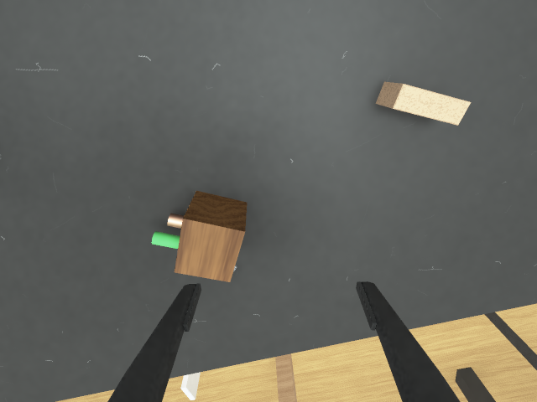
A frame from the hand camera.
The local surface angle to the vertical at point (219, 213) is 0°.
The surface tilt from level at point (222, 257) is 0°.
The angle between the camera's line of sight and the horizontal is 62°.
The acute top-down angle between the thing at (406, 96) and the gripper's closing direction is 15°.
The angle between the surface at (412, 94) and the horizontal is 0°.
